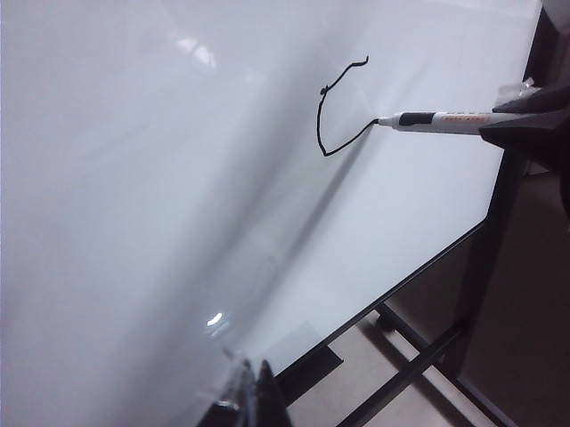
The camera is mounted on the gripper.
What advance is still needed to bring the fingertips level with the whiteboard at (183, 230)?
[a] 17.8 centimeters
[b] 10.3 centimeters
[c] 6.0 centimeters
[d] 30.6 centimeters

[a]

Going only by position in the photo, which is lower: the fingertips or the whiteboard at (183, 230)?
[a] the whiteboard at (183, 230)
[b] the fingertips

[b]

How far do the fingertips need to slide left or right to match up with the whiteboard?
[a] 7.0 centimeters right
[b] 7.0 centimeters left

[b]

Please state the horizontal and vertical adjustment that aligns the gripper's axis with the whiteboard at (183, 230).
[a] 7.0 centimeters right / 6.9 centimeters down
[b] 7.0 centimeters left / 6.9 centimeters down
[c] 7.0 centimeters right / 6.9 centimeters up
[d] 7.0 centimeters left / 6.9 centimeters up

[b]

